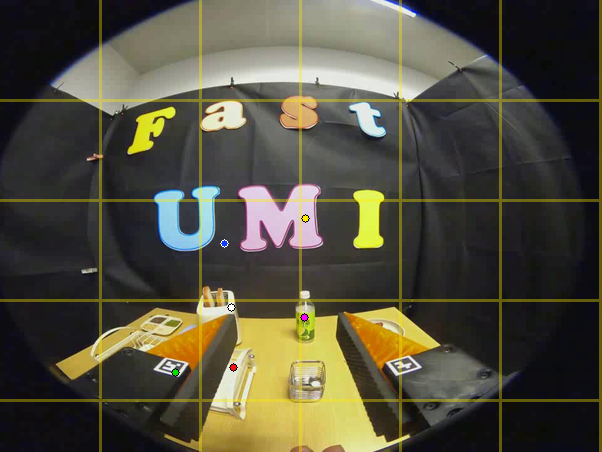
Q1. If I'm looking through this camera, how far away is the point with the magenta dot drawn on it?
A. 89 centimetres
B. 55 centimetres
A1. B.

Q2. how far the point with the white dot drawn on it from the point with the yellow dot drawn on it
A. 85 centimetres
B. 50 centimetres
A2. B.

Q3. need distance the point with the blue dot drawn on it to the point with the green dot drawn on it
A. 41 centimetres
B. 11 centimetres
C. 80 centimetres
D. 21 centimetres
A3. C.

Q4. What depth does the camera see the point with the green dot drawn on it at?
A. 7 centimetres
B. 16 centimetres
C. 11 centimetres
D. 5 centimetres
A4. D.

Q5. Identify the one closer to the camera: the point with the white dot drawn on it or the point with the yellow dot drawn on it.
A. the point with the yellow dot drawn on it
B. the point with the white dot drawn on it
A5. B.

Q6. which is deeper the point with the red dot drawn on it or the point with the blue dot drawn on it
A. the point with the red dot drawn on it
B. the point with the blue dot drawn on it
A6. B.

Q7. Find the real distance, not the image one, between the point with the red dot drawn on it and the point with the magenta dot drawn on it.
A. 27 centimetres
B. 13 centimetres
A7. A.

